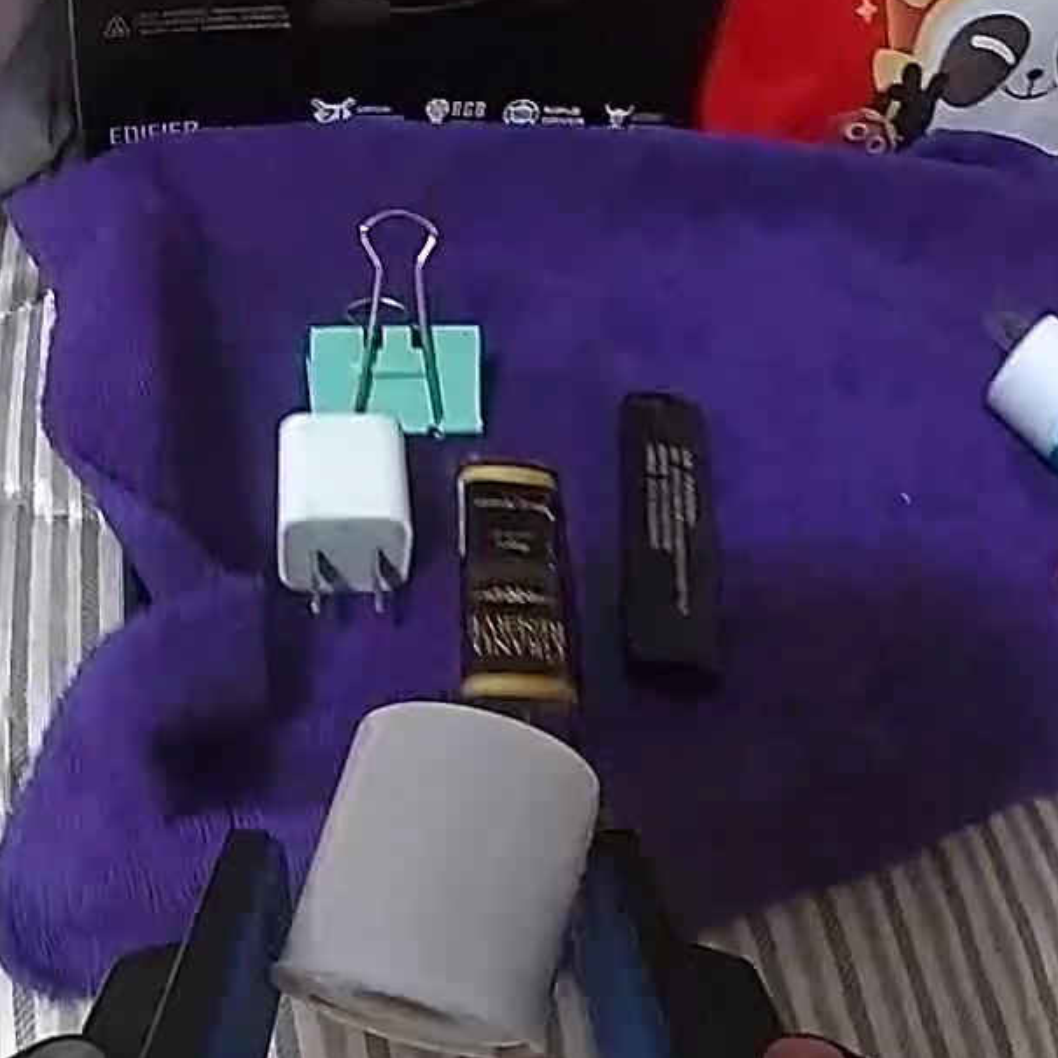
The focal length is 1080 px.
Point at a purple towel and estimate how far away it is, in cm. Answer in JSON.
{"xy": [868, 635], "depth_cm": 23.8}
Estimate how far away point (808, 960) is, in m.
0.195
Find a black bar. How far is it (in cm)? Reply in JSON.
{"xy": [667, 530], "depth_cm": 23.4}
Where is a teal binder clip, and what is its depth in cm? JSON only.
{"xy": [399, 373], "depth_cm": 25.1}
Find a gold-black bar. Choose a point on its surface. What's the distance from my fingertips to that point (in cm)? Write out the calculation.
Where the fingertips would meet: pixel (426, 867), depth ≈ 13.1 cm
Gold-black bar: pixel (518, 583), depth ≈ 22.4 cm
Ahead = object depth - fingertip depth = 22.4 - 13.1 = 9.3 cm
Right of the fingertips ≈ 1.9 cm
Down from the fingertips ≈ -3.6 cm
Straight-line distance = sqrt(ahead^2 + right^2 + down^2) = sqrt(9.3^2 + 1.9^2 + (-3.6)^2) = 10.2 cm
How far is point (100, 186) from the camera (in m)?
0.256
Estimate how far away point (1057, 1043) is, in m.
0.186
